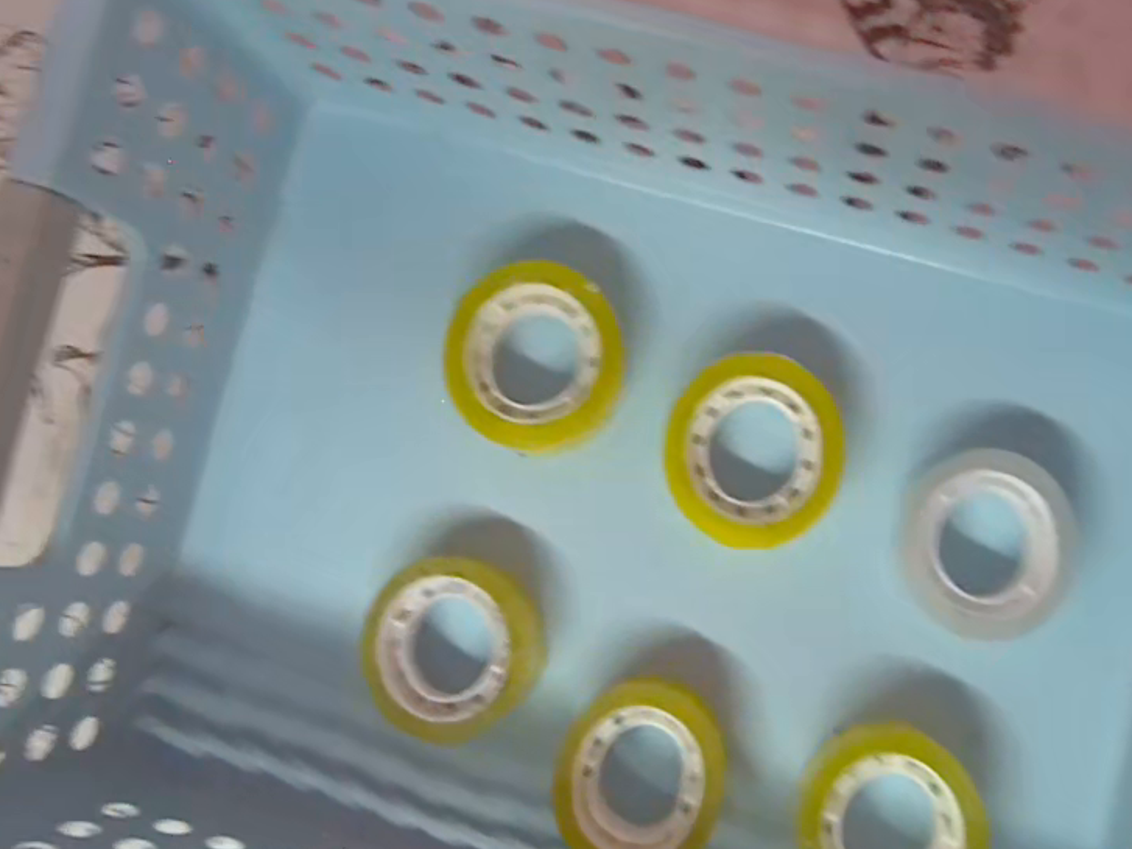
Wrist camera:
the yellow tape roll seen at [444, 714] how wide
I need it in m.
Around 0.047 meters, I'd say.
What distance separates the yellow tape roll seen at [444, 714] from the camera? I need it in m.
Estimated at 0.283 meters.
